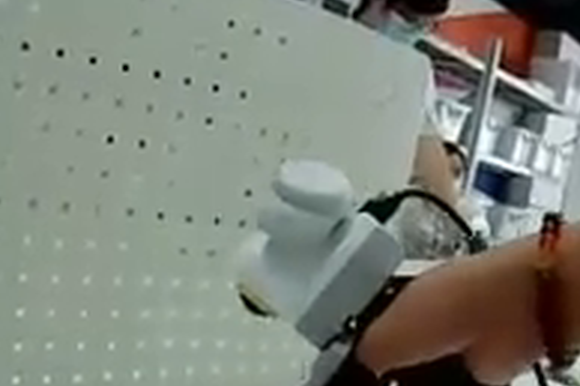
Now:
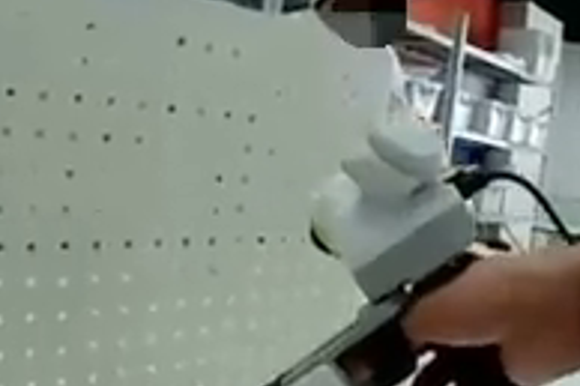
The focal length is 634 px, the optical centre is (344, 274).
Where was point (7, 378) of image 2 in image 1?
[26, 336]
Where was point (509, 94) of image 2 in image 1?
[536, 122]
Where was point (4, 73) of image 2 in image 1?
[56, 34]
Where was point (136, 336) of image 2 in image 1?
[158, 310]
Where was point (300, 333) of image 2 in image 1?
hidden
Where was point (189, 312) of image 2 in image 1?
[213, 292]
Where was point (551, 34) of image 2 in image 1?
out of view
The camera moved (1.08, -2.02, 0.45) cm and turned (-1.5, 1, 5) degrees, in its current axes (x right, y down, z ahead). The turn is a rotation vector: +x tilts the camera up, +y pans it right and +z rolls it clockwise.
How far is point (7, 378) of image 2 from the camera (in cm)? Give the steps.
Same point in image 1: (26, 336)
Lens distortion: too large to triangulate
Depth: about 40.8 cm
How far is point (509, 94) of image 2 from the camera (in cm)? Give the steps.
Same point in image 1: (536, 122)
Lens distortion: too large to triangulate
Depth: about 488.6 cm
